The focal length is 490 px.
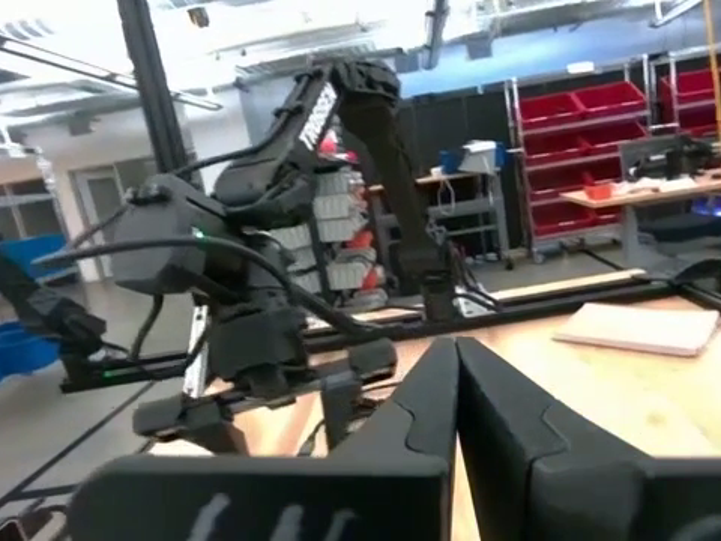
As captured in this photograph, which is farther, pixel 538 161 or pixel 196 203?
pixel 538 161

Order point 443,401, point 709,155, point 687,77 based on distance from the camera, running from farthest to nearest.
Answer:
point 687,77, point 709,155, point 443,401

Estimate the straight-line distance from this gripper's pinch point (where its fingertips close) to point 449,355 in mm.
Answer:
16

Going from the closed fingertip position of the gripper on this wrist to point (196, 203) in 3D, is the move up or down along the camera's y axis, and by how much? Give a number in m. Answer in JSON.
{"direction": "up", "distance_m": 0.065}

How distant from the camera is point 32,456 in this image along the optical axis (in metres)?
2.82

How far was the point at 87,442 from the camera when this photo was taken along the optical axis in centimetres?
286.6

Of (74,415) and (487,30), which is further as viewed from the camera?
(487,30)

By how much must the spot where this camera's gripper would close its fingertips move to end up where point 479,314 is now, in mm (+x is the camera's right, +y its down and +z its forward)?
(163, 48, 623)

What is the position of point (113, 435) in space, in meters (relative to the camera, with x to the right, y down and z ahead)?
(-1.409, 0.946, 2.909)

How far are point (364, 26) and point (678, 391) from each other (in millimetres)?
4926

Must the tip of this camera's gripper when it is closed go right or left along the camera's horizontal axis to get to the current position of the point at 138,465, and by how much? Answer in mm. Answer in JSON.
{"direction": "left", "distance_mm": 37}

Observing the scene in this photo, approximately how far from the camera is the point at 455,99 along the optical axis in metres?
4.54

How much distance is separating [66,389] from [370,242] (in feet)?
9.14

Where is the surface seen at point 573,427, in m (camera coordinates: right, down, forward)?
(0.028, 0.021, 0.062)

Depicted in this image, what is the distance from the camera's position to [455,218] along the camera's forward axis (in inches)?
181.15

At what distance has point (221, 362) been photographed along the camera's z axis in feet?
1.13

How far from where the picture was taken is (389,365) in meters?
0.35

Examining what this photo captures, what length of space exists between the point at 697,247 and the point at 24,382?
5.17 meters

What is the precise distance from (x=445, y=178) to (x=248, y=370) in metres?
4.29

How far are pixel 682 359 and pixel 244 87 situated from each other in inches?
201.49

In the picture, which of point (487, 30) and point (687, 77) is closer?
point (687, 77)

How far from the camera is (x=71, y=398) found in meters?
3.64

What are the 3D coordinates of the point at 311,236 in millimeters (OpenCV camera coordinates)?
(-282, -202, 2950)

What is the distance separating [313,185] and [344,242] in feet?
9.45

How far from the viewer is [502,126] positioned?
4442mm

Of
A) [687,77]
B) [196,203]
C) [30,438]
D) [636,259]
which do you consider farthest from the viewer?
[687,77]

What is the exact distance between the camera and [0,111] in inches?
194.06
